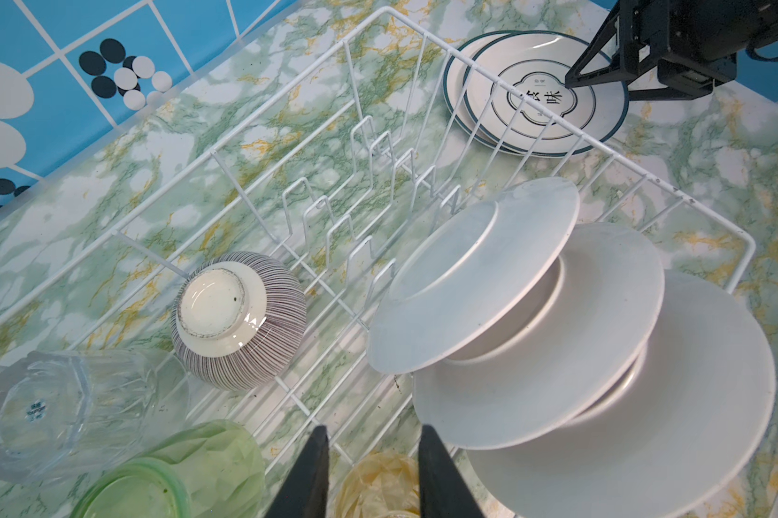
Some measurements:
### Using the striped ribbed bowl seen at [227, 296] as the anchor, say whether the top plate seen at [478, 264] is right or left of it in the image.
right

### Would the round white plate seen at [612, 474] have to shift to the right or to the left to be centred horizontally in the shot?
left

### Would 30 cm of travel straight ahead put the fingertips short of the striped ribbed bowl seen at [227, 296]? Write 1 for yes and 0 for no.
0

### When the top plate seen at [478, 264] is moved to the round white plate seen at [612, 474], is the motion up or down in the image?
down

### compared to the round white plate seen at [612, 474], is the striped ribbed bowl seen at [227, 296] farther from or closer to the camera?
farther

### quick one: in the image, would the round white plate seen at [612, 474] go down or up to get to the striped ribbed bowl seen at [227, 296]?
up

